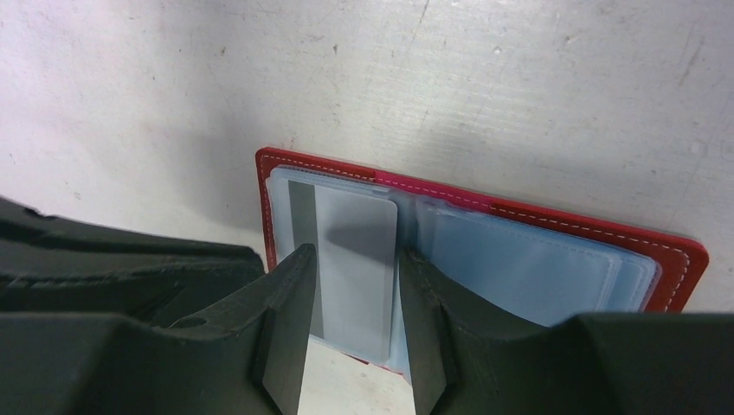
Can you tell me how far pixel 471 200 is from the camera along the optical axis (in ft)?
0.424

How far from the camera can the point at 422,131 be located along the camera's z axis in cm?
12.8

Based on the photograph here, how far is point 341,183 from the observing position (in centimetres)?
15.1

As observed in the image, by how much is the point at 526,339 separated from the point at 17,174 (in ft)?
1.376

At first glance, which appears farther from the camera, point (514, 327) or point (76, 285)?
point (76, 285)

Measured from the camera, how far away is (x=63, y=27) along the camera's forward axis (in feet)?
0.651

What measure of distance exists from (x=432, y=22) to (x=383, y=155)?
0.048 metres

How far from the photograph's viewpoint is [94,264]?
0.117 m

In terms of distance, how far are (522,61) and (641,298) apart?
82 millimetres

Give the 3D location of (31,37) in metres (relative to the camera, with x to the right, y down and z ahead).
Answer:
(-0.194, -0.099, 0.217)

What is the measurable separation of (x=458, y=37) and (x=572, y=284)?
8.7 centimetres

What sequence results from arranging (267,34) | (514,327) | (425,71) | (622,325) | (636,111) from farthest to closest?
(267,34) > (425,71) > (636,111) > (514,327) > (622,325)

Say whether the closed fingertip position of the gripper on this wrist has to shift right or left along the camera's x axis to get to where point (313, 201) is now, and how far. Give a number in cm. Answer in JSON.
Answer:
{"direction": "left", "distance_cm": 1.9}

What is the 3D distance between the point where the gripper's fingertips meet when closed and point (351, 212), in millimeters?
17

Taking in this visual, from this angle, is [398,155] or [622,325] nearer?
[622,325]

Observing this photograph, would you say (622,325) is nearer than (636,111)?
Yes

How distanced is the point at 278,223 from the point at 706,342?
0.165 meters

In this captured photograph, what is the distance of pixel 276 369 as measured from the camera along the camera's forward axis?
8.0 centimetres

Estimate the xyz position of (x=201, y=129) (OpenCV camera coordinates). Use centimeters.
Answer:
(-7.9, -3.8, 18.1)

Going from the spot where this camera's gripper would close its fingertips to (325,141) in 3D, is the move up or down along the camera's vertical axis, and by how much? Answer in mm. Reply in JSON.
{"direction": "up", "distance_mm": 44}

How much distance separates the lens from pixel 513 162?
118mm

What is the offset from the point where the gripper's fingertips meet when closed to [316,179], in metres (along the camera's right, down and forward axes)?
(-0.017, -0.030, 0.007)

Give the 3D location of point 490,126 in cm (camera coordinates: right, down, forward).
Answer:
(3.9, -2.5, 11.7)

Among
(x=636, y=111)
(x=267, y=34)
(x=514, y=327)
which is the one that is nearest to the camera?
(x=514, y=327)

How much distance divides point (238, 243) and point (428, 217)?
4.57 inches

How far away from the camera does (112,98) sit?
20.5 centimetres

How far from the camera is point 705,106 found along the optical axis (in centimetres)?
9.1
